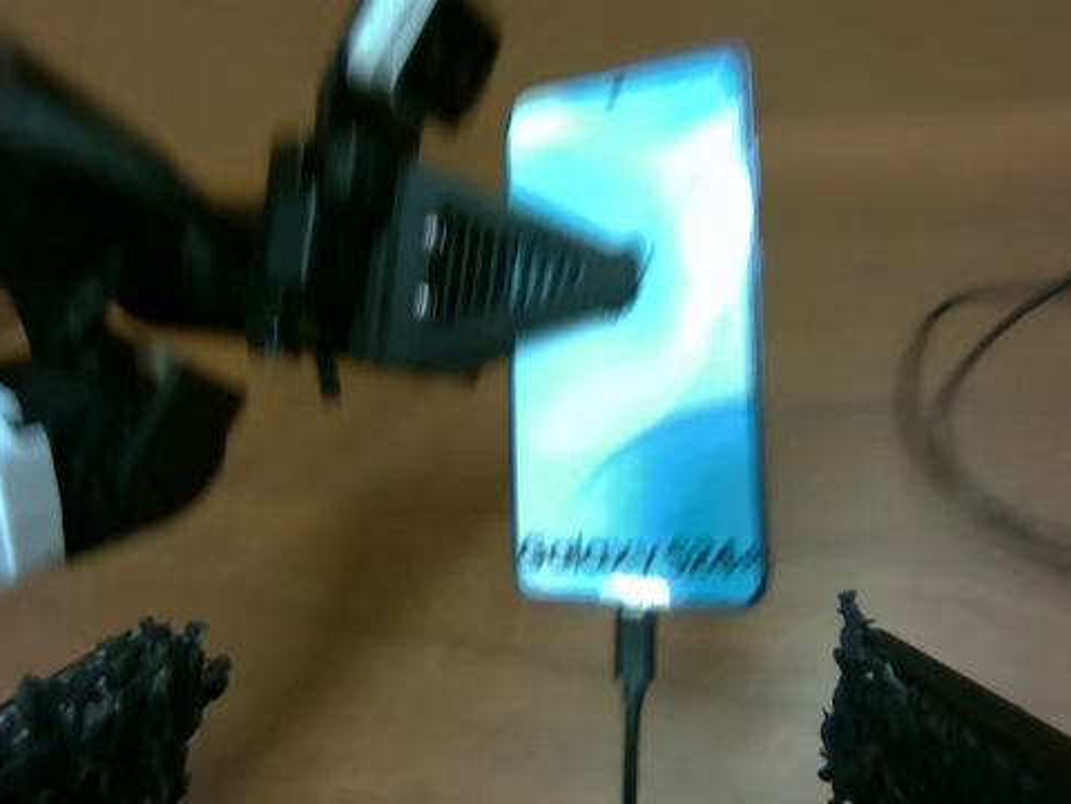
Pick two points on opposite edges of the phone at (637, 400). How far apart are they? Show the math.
Real size ≈ 16.2 cm
Endpoints: (629, 68), (642, 608)
Size in the image = √((642 - 629)² + (608 - 68)²) = 540 px
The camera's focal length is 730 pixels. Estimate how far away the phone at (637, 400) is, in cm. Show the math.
Depth = focal length · real size / size in the image = 730 · 16.2 / 540 = 21.9 cm
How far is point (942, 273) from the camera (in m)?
0.478
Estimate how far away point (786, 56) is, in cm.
55.6
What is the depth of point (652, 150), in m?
0.215
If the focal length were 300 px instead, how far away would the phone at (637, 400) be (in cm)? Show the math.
Depth = focal length · real size / size in the image = 300 · 16.2 / 540 = 9.0 cm
